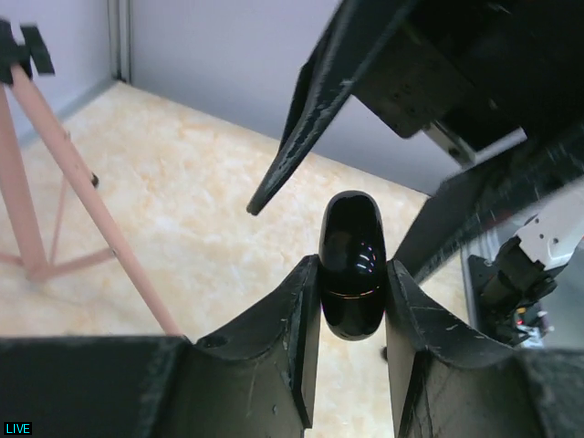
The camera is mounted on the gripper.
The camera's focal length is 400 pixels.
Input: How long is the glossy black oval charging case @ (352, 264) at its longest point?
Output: about 5.2 cm
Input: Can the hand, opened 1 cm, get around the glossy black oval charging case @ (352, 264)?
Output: no
